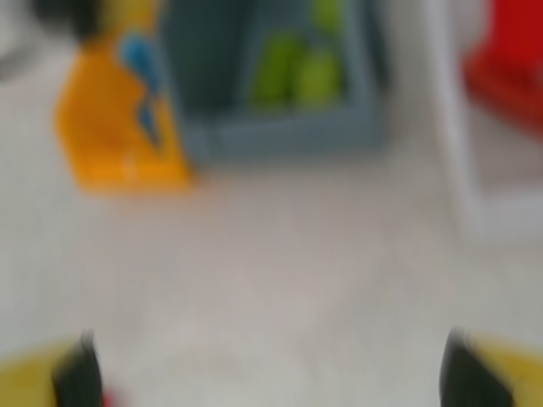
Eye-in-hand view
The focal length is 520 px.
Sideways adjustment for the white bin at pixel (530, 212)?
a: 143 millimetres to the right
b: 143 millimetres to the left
a: 143 millimetres to the right
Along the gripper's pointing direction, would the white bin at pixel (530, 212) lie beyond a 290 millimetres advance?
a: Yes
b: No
b: No
